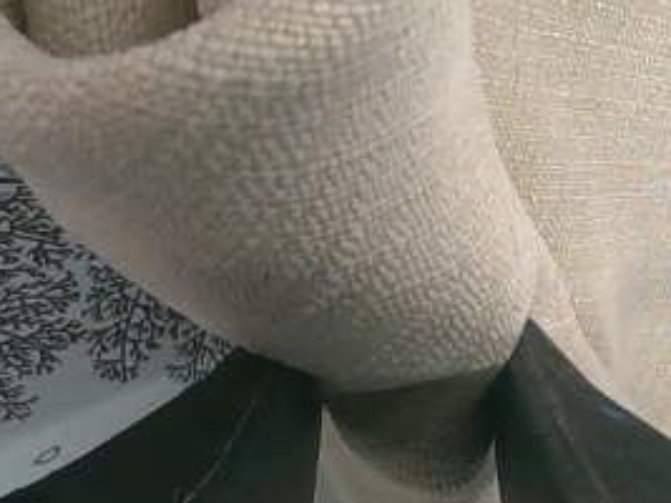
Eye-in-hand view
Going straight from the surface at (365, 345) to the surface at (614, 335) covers 4.0 inches.
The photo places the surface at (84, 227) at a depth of 4.0 inches.
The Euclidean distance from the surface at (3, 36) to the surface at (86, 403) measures 2.8 inches.
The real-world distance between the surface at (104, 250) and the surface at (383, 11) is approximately 1.6 inches.
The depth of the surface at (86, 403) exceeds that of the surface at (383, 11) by 2.4 inches.
